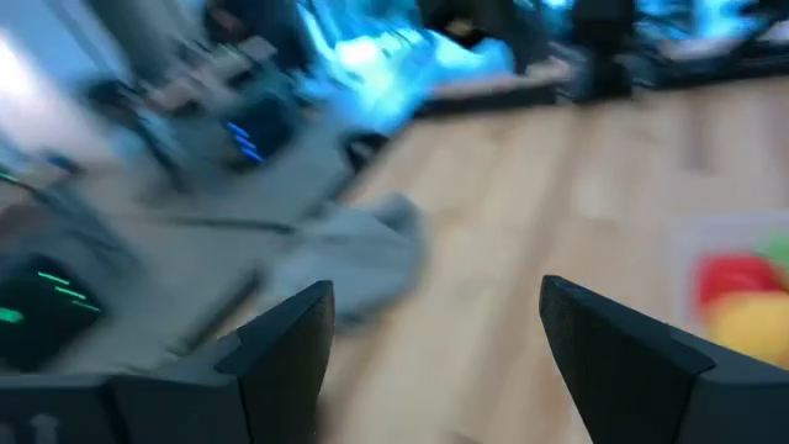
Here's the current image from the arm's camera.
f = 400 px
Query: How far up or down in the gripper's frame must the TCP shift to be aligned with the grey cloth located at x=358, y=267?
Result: 135 mm down
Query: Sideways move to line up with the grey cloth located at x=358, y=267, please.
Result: 55 mm left
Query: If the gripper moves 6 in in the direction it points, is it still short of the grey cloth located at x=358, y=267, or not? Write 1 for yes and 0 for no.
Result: 1
